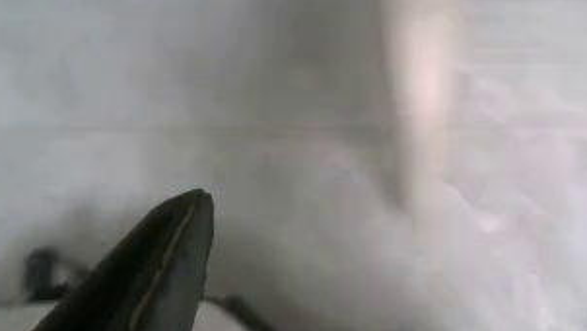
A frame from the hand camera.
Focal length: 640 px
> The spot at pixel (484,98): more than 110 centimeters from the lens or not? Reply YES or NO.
NO
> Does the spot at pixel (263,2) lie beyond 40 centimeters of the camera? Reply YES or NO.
YES
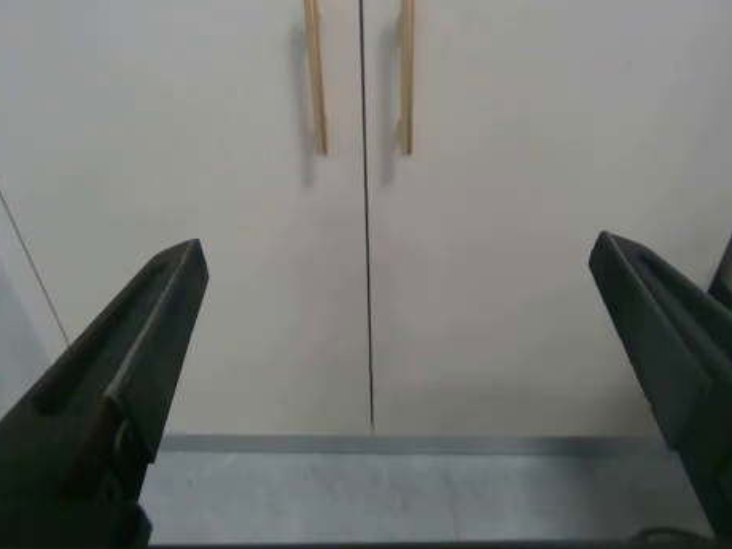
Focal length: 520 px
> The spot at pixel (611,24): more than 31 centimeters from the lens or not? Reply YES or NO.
YES
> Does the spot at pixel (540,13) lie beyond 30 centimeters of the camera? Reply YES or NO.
YES
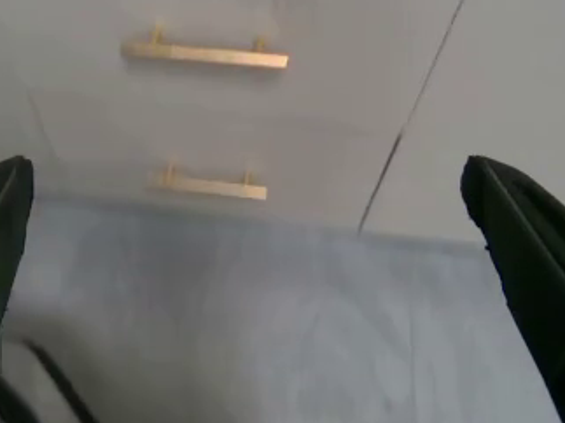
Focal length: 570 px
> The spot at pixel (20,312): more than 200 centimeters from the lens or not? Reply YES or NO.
NO
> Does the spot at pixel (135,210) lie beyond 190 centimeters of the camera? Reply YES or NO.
NO
